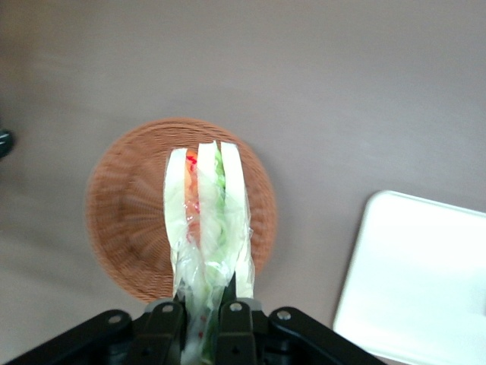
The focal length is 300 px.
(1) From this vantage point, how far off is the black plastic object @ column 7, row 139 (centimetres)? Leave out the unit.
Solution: 50.0
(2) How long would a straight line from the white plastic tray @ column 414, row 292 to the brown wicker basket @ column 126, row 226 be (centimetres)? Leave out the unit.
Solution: 48.3
